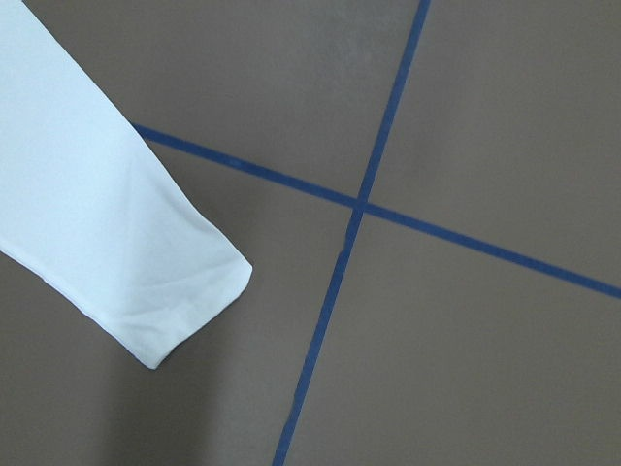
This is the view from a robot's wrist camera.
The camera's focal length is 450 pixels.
point-to-point distance the spot at (168,400)–the spot at (133,98) (cm)	26.9
lens-to-spot at (168,400) distance (cm)	39.1
d(the spot at (141,160), the spot at (299,364)) (cm)	23.0
